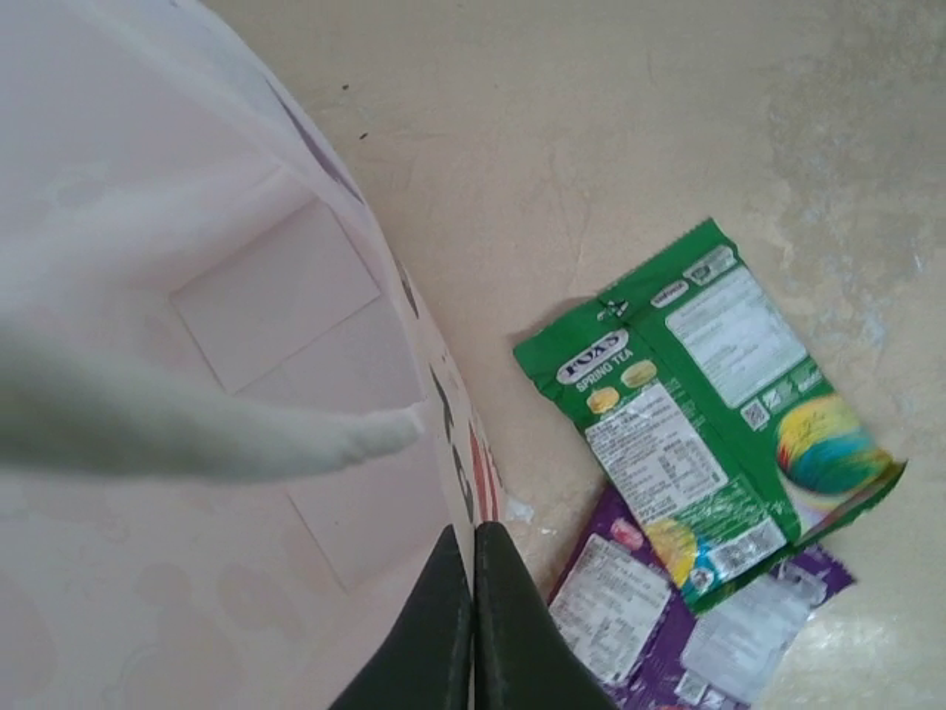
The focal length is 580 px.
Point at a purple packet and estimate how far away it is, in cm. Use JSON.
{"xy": [623, 617], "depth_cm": 29.7}
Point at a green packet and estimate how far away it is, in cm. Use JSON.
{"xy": [733, 451], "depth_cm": 28.8}
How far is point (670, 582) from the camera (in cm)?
30.0
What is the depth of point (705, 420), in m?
0.291
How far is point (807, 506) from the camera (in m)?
0.285
